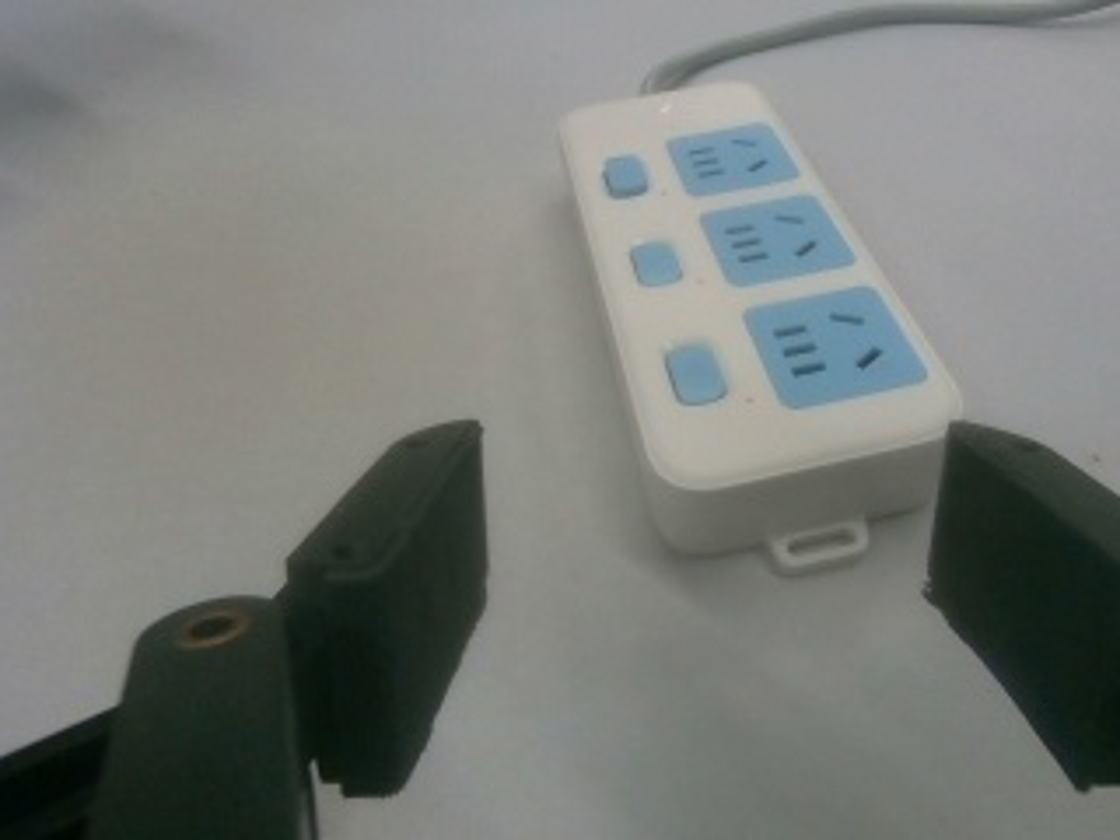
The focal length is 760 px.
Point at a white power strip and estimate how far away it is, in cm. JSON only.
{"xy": [789, 390], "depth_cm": 17.0}
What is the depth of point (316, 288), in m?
0.253
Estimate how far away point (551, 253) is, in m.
0.256
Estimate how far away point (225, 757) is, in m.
0.051
